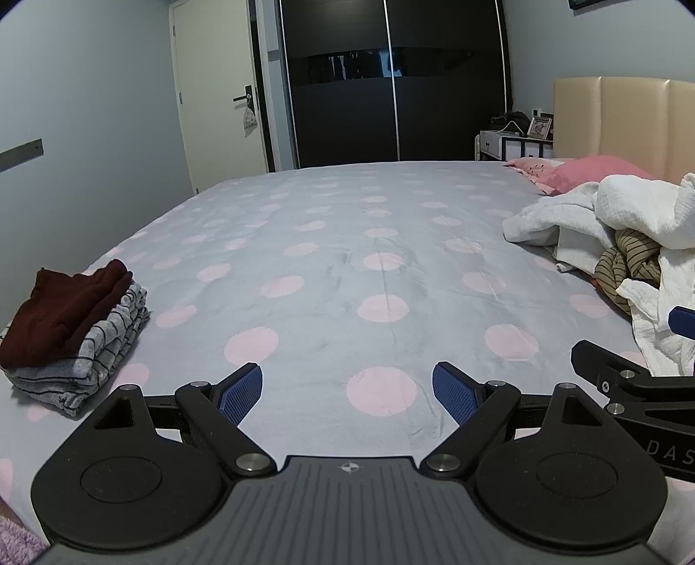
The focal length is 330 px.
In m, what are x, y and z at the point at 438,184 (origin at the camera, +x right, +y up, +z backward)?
(0.322, 0.382, -1.101)

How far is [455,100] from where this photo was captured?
214.0 centimetres

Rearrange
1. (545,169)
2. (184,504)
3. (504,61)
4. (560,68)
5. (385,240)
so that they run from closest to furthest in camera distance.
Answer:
(184,504) < (385,240) < (545,169) < (560,68) < (504,61)

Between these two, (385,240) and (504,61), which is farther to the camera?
(504,61)

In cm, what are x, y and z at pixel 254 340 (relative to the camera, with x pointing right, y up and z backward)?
(-12.7, -6.6, -41.9)

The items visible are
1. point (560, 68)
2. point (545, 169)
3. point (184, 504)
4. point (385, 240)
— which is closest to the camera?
point (184, 504)

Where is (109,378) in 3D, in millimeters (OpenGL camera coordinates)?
(-342, -125, -357)

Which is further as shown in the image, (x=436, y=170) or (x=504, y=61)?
(x=504, y=61)

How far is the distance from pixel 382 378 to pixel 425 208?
2.077ft

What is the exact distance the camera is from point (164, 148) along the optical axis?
6.746 ft

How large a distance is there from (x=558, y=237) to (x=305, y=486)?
65.6cm

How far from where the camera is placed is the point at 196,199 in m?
1.325

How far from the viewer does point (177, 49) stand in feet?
6.121

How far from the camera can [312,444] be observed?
278mm

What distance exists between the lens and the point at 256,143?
2273 millimetres

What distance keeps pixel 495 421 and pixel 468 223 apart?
2.432 ft

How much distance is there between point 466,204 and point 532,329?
0.594 metres

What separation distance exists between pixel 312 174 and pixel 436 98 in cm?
146.4

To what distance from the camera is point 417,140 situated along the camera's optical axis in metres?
2.335

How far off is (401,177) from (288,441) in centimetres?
116.5

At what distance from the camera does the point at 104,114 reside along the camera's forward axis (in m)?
1.363

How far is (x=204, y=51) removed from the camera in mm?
1887

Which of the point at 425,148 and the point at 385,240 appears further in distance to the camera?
the point at 425,148
